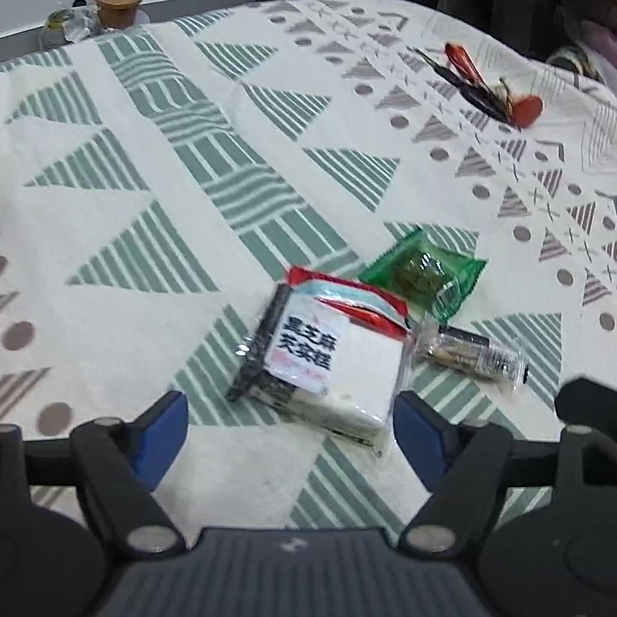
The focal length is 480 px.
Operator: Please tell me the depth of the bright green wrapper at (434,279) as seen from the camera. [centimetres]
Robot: The depth is 25.0 cm.
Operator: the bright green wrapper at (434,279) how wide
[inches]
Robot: It's about 1.4 in across.
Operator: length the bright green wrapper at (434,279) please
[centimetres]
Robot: close to 5.2 cm
